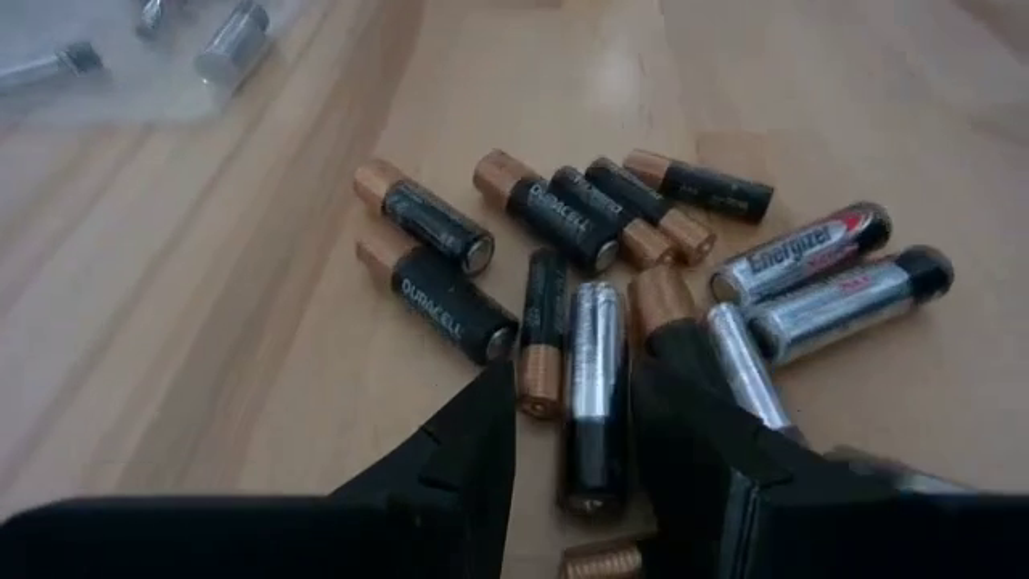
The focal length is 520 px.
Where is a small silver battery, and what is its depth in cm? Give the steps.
Position in the image: (809, 319)
Endpoints: (840, 273), (863, 327)
Apparent size = √((863 − 840)² + (327 − 273)²) = 59 px
Physical size ≈ 1.3 cm
Distance = focal length × physical size ÷ apparent size = 520 × 1.3 ÷ 59 = 11.5 cm
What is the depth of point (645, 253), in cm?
13.4
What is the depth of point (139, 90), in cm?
21.1
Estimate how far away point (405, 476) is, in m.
0.06
